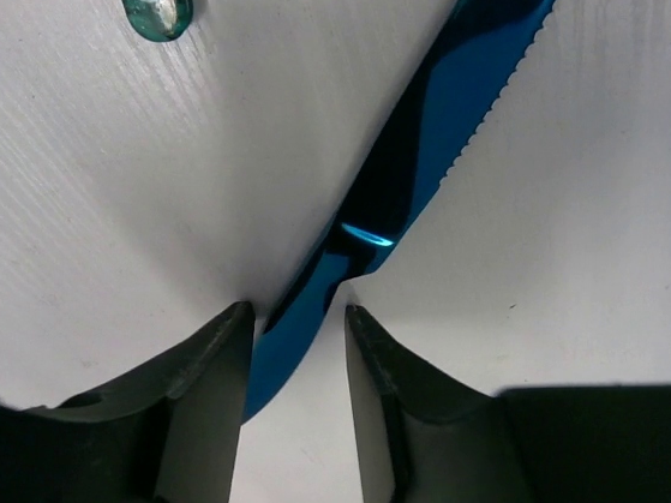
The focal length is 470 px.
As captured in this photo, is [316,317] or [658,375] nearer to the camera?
[316,317]

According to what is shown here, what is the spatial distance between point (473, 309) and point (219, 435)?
0.09 metres

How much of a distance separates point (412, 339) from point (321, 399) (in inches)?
1.85

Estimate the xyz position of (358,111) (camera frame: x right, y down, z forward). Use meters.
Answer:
(0.005, -0.031, 0.106)

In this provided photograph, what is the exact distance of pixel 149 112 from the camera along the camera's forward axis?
0.347 feet

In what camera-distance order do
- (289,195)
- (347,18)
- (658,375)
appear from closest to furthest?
1. (347,18)
2. (289,195)
3. (658,375)

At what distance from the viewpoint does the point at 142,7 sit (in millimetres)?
86

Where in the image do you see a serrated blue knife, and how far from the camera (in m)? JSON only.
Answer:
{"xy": [449, 132], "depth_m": 0.106}

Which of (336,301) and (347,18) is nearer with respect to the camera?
(347,18)

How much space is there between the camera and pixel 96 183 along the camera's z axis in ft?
0.39

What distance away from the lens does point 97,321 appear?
0.15m

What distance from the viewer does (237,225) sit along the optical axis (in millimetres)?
126

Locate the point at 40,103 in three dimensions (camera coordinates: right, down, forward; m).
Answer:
(-0.067, -0.034, 0.104)

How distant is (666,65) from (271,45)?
0.269ft

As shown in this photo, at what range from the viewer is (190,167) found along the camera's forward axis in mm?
115

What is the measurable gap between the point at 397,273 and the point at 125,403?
8.6cm

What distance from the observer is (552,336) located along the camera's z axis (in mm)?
154

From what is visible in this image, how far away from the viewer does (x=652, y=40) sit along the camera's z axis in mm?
97
